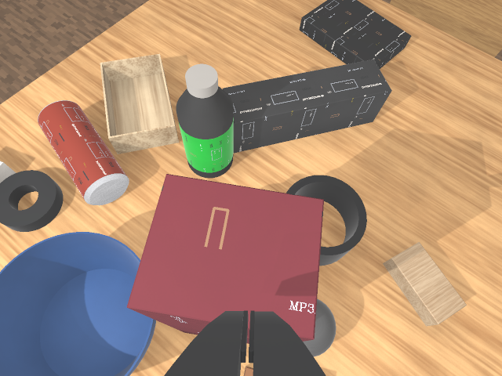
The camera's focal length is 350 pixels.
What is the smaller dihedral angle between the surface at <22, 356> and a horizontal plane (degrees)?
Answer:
74
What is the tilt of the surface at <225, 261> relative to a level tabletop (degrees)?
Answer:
0
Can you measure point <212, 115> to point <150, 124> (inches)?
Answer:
6.4
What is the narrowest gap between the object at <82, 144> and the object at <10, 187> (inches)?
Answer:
0.8
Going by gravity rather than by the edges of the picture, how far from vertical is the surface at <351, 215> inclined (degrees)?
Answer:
0
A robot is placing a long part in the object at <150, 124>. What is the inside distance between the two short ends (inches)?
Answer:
4.7
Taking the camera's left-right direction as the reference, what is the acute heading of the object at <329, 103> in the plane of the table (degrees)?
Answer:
16
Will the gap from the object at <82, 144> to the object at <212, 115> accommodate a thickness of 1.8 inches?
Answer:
Yes.
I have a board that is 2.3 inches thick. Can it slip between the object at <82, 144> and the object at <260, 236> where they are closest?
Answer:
Yes.
